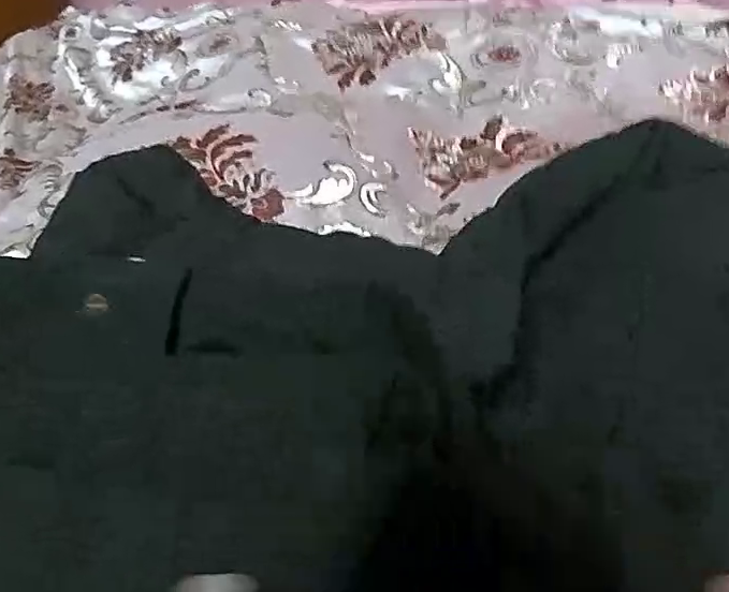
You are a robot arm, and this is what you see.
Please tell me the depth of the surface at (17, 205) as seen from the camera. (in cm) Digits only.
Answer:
61.2
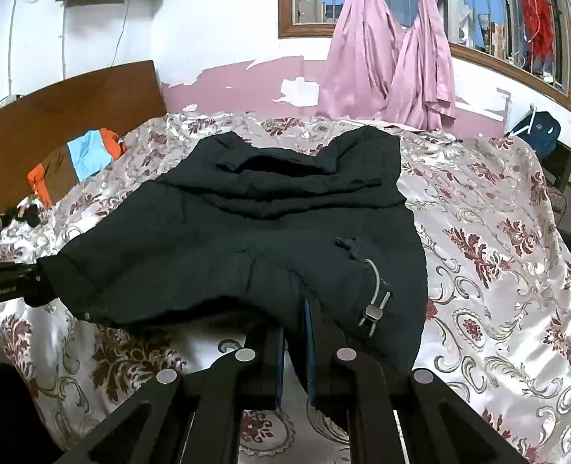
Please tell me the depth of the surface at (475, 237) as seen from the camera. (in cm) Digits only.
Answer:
44.0
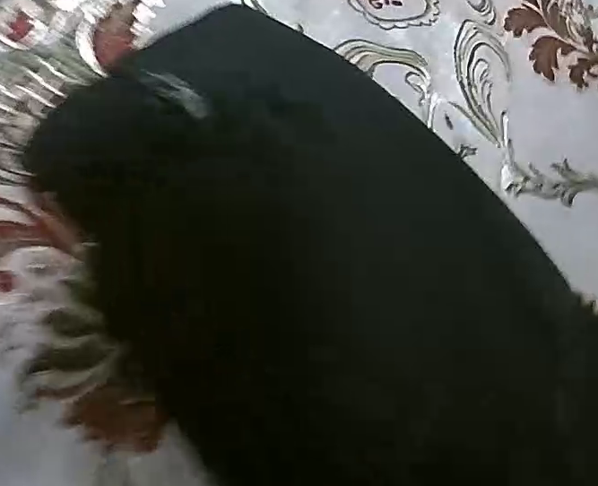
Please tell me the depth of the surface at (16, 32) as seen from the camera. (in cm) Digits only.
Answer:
15.3
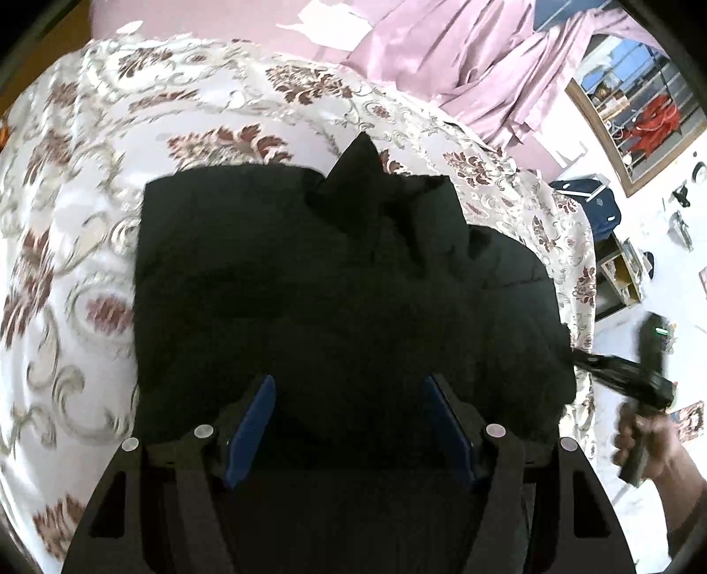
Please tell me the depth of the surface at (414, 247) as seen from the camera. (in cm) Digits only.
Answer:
29.7
